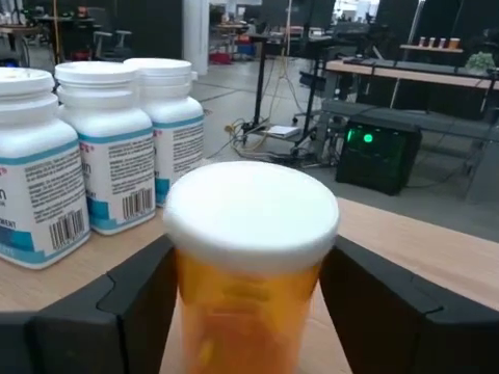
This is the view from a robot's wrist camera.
The white bottle at (12, 144), relative to the gripper: left side or right side?
(A) left
(B) right
Answer: A
How much up or down, in end-effector terms, separates the jaws' aim from the white cap at (251, 217)?
Answer: up 0.018m
Does the TCP fall short of the white bottle at (12, 144) after 0.019m along its heading?
(A) Yes
(B) No
Answer: A
How far above or below the gripper's pointing line does the white bottle at (12, 144) sit in the in-hand camera?
(A) down 0.025m
(B) up 0.025m
Answer: B
